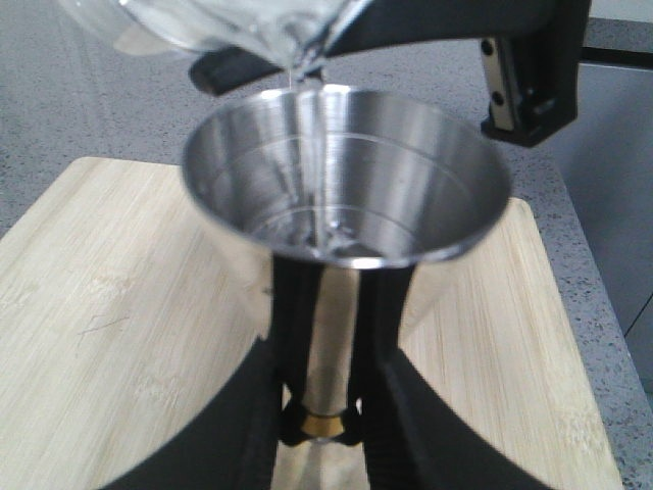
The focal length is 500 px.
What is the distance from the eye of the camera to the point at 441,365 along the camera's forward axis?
8.17 inches

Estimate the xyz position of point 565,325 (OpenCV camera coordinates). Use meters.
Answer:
(0.106, 0.045, 0.226)

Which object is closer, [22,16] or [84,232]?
[84,232]

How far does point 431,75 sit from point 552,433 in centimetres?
36.8

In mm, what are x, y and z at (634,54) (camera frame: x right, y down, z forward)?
(408, -226, 675)

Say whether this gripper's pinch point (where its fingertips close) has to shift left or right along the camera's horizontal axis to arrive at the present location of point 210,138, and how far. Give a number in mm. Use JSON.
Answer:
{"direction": "left", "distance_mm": 18}

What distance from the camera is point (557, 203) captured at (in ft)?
1.08

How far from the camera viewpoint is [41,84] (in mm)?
430

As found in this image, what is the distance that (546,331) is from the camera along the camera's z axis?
22.3 cm

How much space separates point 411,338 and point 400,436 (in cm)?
14.1

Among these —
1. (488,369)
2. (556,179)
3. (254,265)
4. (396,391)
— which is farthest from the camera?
(556,179)

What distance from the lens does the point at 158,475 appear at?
6.3 centimetres

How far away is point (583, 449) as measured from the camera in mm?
182

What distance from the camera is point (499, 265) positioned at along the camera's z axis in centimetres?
25.5

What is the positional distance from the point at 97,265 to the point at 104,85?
0.25m

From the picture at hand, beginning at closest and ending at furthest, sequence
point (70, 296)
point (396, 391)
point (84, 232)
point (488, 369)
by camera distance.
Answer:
point (396, 391), point (488, 369), point (70, 296), point (84, 232)

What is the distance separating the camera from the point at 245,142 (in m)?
0.09

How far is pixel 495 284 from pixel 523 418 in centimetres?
7.0

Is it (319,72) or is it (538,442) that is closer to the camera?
(319,72)

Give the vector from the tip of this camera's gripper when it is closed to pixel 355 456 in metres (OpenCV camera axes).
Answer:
(0.010, 0.047, 0.057)

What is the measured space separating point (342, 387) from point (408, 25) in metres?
0.07

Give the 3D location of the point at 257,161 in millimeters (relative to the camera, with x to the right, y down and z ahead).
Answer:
(-12, -11, 89)

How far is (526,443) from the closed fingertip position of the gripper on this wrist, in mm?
109

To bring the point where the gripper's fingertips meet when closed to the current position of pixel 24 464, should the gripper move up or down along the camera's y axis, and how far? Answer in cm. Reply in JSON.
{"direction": "down", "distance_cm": 4.8}

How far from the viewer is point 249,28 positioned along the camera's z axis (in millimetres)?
90

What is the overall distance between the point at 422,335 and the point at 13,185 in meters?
0.27

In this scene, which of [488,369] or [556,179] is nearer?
[488,369]
